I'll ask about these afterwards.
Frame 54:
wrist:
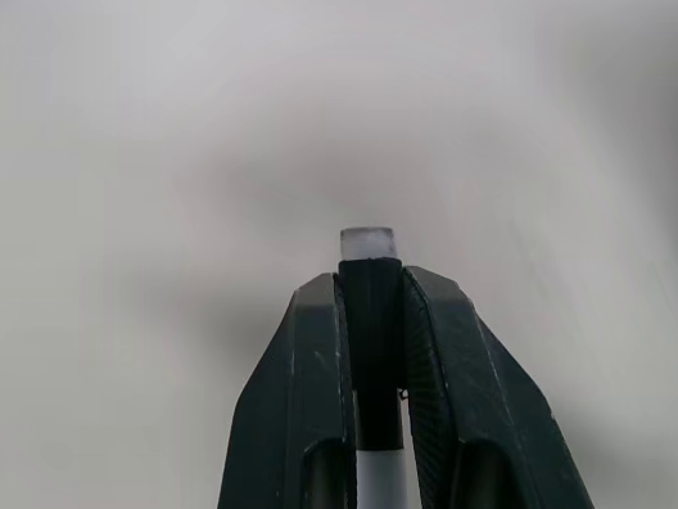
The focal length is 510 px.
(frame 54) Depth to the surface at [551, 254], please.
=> 15.4 cm.
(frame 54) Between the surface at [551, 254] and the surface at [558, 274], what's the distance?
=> 0.7 cm.
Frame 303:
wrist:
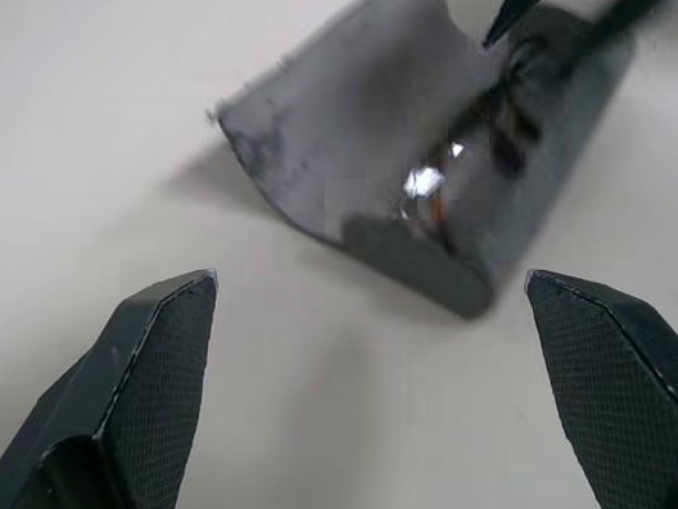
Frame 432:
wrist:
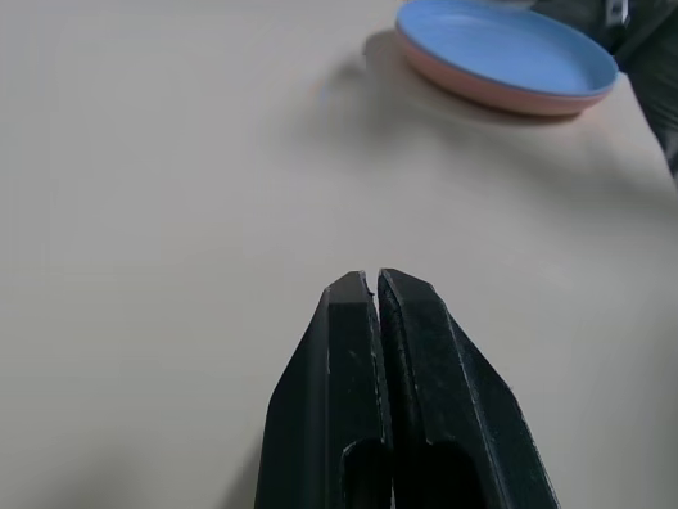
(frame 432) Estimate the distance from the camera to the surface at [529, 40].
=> 47.6 cm.
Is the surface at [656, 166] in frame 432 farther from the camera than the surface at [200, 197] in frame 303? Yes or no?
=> Yes.
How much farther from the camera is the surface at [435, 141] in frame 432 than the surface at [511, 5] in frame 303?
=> 12.2 cm.
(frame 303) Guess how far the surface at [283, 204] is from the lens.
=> 19.7 cm.
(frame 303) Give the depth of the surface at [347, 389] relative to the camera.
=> 15.6 cm.
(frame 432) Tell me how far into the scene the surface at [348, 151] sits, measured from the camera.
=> 29.6 cm.
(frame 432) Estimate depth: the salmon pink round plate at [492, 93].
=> 36.0 cm.
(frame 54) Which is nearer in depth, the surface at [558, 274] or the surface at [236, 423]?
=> The surface at [236, 423].
